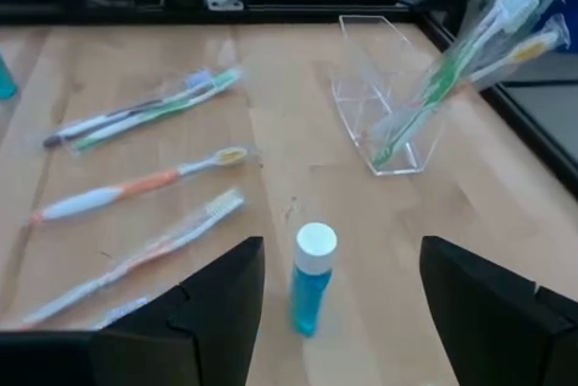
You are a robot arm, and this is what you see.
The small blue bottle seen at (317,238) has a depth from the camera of 216 mm.
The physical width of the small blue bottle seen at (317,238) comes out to 21 mm.
